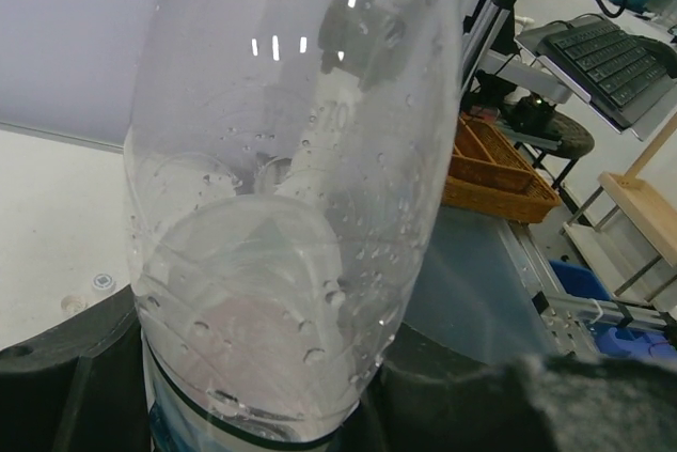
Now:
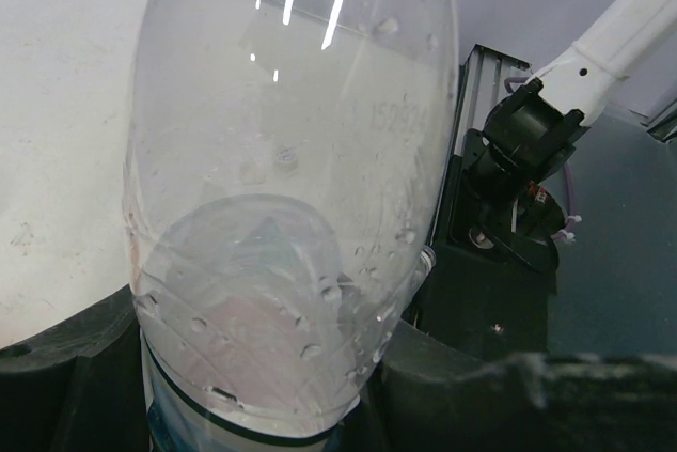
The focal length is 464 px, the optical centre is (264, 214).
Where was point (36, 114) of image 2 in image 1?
out of view
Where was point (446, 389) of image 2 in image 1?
on the gripper
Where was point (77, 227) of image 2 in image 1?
out of view
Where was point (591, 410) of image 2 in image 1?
on the gripper
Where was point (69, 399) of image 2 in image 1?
on the gripper
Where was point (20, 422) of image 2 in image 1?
on the gripper
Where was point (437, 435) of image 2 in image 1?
on the gripper
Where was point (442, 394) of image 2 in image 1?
on the gripper
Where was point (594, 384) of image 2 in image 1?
on the gripper
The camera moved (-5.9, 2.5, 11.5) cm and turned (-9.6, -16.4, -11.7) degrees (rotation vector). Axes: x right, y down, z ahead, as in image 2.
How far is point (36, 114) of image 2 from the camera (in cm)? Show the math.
Same point in image 1: out of view, so can't triangulate
Depth ~ 53.1 cm
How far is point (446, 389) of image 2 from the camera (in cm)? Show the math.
Same point in image 1: it moves with the camera, so can't triangulate
Depth ~ 4.4 cm
